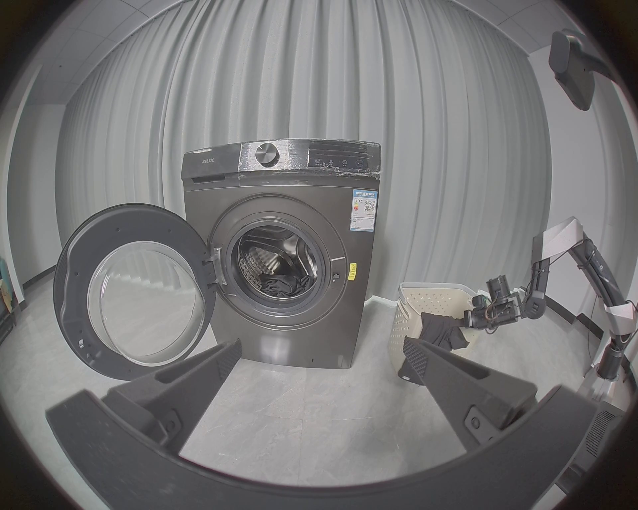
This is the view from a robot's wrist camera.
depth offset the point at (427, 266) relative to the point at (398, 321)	383 mm
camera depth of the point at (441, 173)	846 mm
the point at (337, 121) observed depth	797 mm
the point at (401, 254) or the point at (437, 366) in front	The point at (437, 366)
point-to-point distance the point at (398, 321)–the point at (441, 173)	897 mm
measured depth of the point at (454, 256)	1039 mm
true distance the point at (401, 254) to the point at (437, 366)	1100 mm
